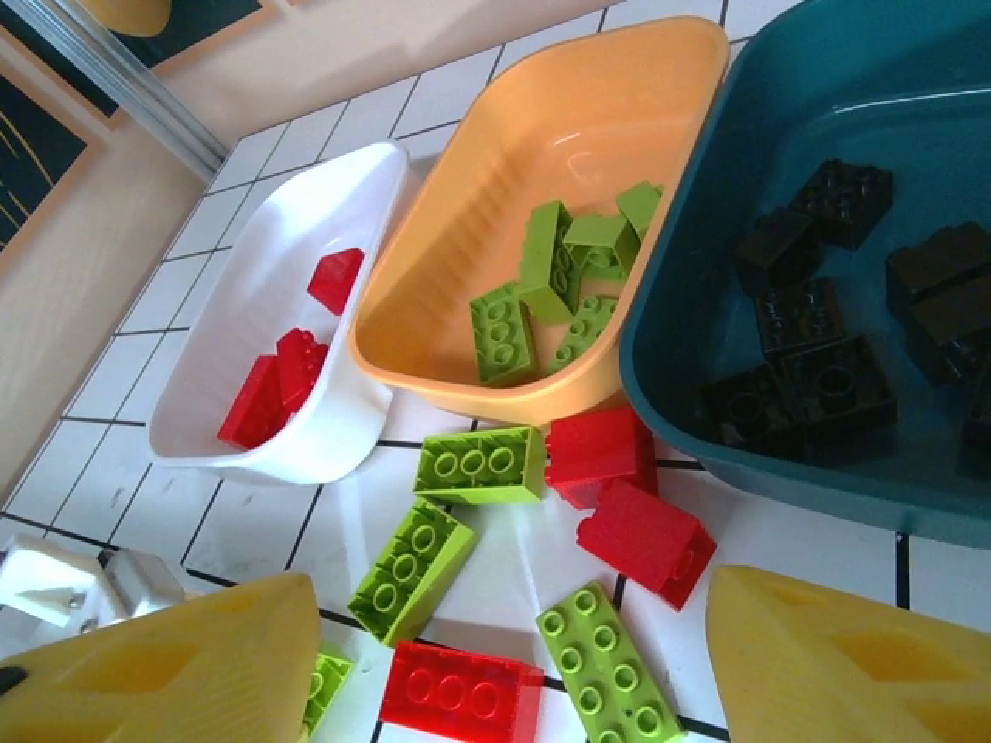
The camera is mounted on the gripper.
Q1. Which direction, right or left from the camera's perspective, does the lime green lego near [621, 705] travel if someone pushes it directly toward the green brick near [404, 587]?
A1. left

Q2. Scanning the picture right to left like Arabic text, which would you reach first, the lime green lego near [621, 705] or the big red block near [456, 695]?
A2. the lime green lego

